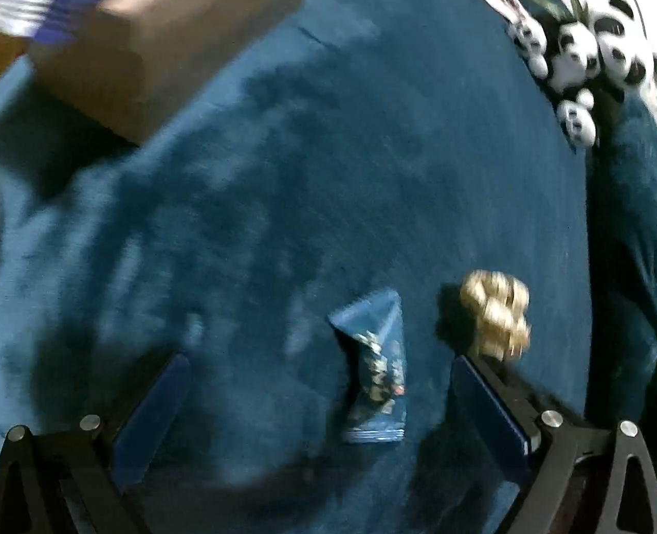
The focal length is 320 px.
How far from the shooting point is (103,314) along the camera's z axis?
0.107 metres

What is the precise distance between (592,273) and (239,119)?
58.5 cm

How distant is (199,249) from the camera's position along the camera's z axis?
0.132m

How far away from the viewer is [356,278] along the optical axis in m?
0.171

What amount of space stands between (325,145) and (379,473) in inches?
7.69

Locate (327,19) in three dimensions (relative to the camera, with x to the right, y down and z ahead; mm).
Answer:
(0, -196, 196)

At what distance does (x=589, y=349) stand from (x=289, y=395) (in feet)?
1.661

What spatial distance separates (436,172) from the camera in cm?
21.7

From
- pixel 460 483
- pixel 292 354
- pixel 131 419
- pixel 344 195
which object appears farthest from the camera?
pixel 460 483

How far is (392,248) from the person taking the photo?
18.6 cm

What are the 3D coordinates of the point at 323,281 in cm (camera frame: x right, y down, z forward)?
(-0.3, 0.7, 16.0)

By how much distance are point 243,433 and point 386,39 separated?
0.999 feet

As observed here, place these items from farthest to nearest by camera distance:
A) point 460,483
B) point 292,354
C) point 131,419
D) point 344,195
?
point 460,483 > point 344,195 > point 292,354 > point 131,419

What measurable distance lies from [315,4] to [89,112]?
7.76 inches

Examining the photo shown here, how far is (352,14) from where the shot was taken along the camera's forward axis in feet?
0.692

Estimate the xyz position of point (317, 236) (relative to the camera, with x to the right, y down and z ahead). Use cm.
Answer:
(-0.5, -1.6, 16.1)

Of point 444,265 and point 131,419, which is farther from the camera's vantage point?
point 444,265

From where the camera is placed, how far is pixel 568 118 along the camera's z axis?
0.466m

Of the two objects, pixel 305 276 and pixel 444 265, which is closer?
pixel 305 276

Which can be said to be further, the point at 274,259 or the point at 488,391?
the point at 274,259

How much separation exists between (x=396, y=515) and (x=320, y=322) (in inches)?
5.84

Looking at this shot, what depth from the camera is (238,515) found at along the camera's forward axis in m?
0.120

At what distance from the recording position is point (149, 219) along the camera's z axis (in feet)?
0.402
